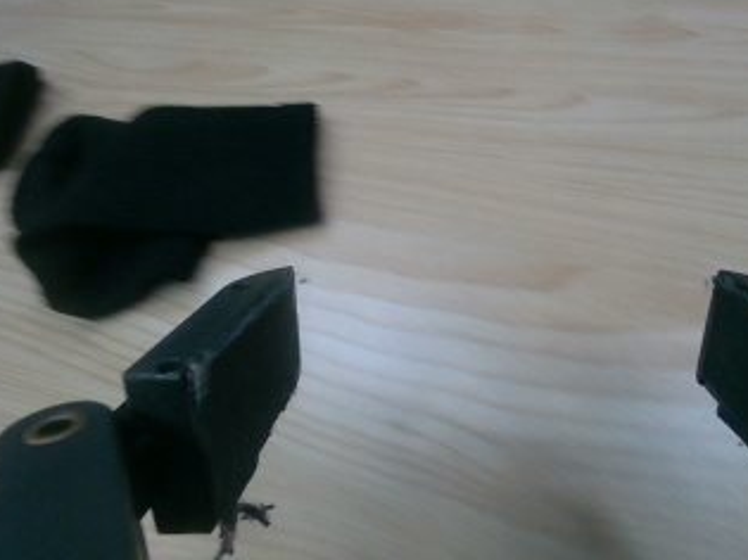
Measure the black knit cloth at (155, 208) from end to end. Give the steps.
True size: about 12.0 cm
Endpoints: (17, 225), (314, 190)
Apparent size = sqrt((314 - 17)^2 + (225 - 190)^2) = 299 px
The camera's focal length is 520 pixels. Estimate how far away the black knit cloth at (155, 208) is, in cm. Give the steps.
Depth = focal length * true size / apparent size = 520 * 12.0 / 299 = 20.9 cm
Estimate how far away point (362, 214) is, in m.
0.202
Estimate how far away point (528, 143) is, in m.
0.218
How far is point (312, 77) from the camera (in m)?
0.267
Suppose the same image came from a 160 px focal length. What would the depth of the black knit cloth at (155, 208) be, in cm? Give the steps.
Depth = focal length * true size / apparent size = 160 * 12.0 / 299 = 6.4 cm
